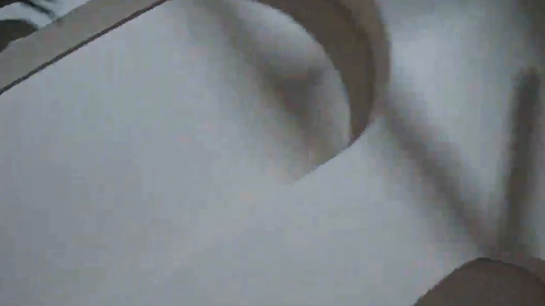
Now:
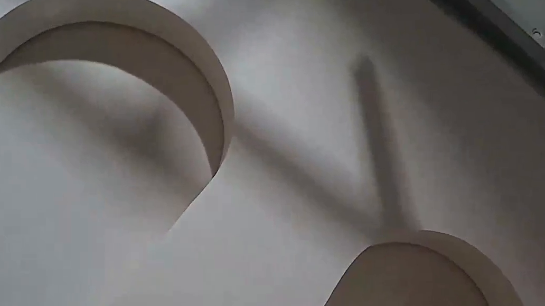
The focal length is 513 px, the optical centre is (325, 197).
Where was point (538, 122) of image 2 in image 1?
out of view
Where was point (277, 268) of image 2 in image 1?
[384, 250]
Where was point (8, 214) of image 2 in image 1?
[157, 125]
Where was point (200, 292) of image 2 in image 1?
[307, 248]
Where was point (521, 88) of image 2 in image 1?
out of view
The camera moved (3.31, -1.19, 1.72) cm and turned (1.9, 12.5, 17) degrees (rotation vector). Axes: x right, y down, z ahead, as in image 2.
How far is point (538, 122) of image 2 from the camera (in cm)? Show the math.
In image 1: out of view, so can't triangulate
Depth by eye ≈ 209.4 cm
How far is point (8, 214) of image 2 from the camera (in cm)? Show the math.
In image 1: (157, 125)
Lens distortion: too large to triangulate
Depth by eye ≈ 145.0 cm
